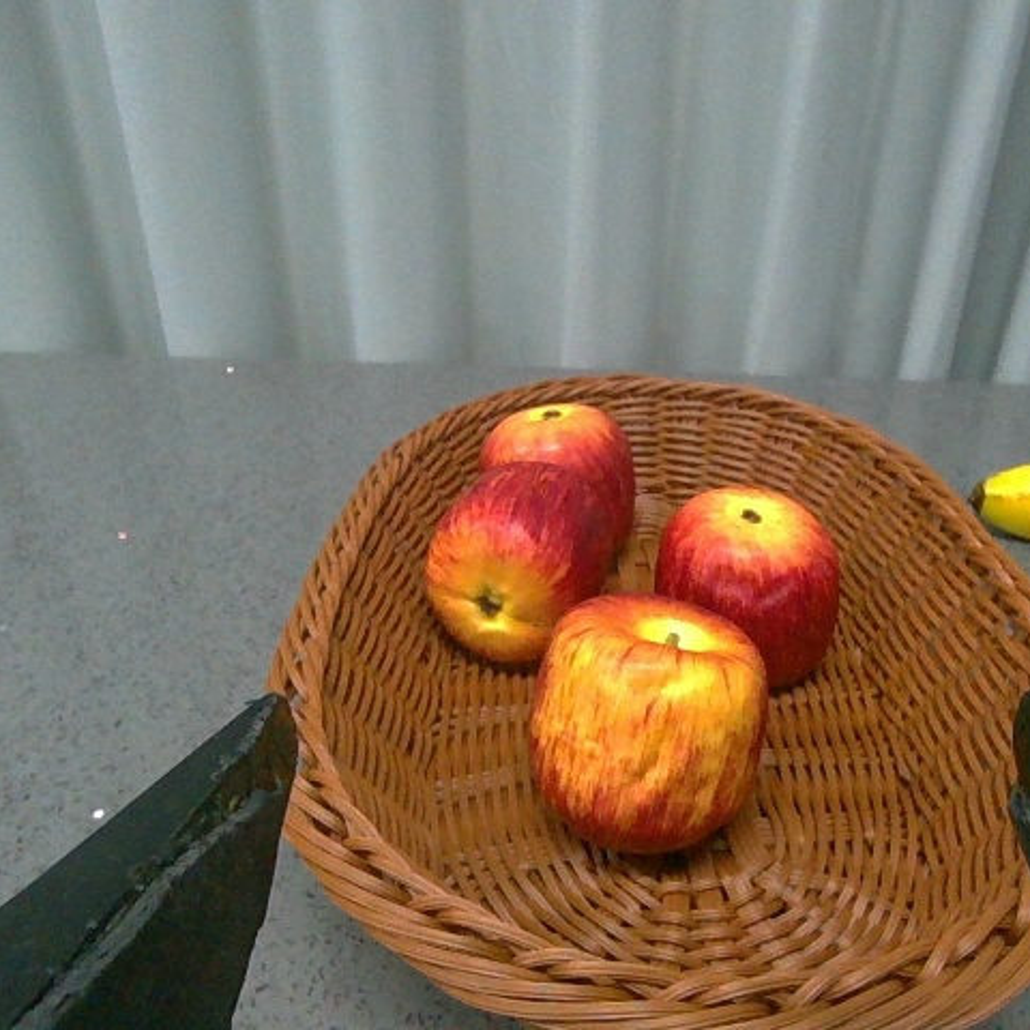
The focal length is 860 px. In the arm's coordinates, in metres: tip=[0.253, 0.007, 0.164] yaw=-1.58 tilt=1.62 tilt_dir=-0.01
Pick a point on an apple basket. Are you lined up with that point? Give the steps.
Apple basket: at (867, 895)
Where the gripper would land if lowered straight down: below the picture
Gap right in the picture ~ 0.080 m
Gap up in the picture ~ 0.086 m
Picture right, in the arm's axes = (cos(yaw), sin(yaw)) = (cos(-1.58), sin(-1.58)) = (-0.009, -1.000)
Picture up, in the arm's axes = (-sin(yaw), cos(yaw)) = (1.000, -0.009)
Move = gap right * picture right + gap up * picture up = 0.080 * (-0.009, -1.000) + 0.086 * (1.000, -0.009) = (0.085, -0.081) m
New position = tip + move = (0.253, 0.007) + (0.085, -0.081) = (0.338, -0.074) m
Length of the move = sqrt(0.085**2 + (-0.081)**2) = 0.117 m
Lined up (within 0.02 m)? 0.117 >= 0.02, so no
